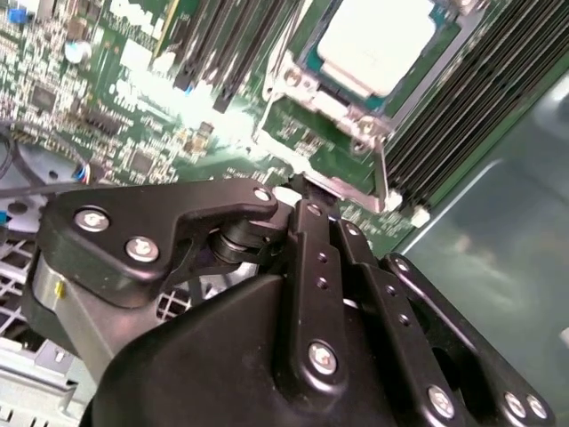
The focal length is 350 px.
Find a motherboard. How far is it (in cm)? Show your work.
Position in the image: (374, 100)
Endpoints: (43, 127), (508, 127)
Apparent size = 508 - 43 = 465 px
Physical size ≈ 25.7 cm
Depth = focal length * physical size / apparent size = 350 * 25.7 / 465 = 19.3 cm
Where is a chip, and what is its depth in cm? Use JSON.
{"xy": [42, 98], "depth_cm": 18.6}
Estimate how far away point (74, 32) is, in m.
0.168
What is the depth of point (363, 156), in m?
0.200
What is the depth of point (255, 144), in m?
0.198
